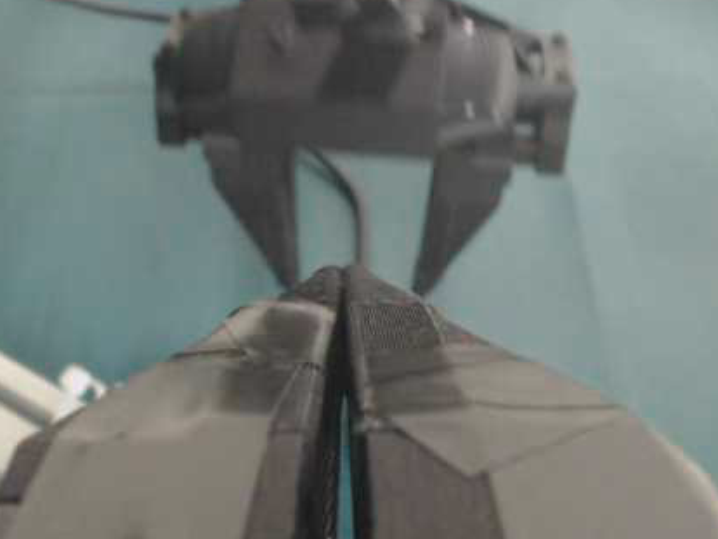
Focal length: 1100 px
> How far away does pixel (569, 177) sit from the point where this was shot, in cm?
about 56.9 cm
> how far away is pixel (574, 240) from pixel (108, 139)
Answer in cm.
about 23.7 cm
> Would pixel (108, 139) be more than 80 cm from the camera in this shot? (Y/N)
N
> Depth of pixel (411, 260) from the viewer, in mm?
about 522 mm
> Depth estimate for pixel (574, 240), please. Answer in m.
about 0.542 m
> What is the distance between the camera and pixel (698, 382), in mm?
about 495 mm
